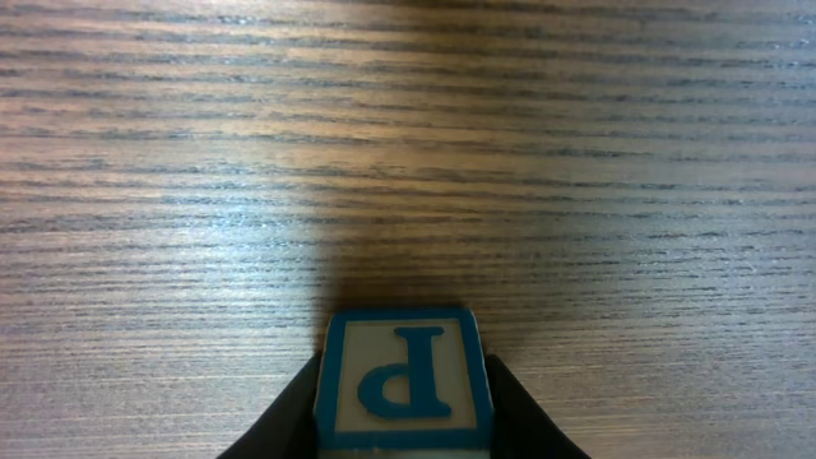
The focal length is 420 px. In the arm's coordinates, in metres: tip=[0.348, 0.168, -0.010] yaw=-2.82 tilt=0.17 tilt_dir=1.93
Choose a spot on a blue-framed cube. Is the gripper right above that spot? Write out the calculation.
Blue-framed cube: pixel (403, 394)
Spot straight below the gripper: (404, 362)
Offset right in the picture ≈ 0.000 m
Offset up in the picture ≈ 0.018 m (as if seen from straight overhead; perspective puts the point's pixel below the landing spot)
Picture right, in the arm's axes = (cos(yaw), sin(yaw)) = (cos(-2.82), sin(-2.82)) = (-0.949, -0.316)
Picture up, in the arm's axes = (-sin(yaw), cos(yaw)) = (0.316, -0.949)
Move = offset right * picture right + offset up * picture up = 0.000 * (-0.949, -0.316) + 0.018 * (0.316, -0.949) = (0.006, -0.017) m
New position = tip + move = (0.348, 0.168) + (0.006, -0.017) = (0.354, 0.151) m
Length of the move = sqrt(0.006^2 + (-0.017)^2) = 0.018 m
Lined up (within 0.02 m)? 0.018 < 0.02, so yes
